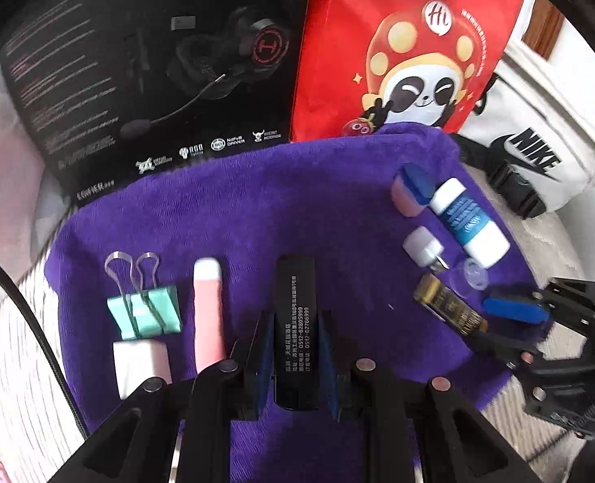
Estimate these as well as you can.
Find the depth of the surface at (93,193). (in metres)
approx. 0.157 metres
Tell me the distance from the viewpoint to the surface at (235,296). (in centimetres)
approx. 14.2 centimetres
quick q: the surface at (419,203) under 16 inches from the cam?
yes
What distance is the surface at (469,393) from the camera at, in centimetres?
approx. 12.1 centimetres
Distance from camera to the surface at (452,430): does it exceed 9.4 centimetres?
no
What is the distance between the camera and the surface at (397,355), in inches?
approx. 5.3 inches
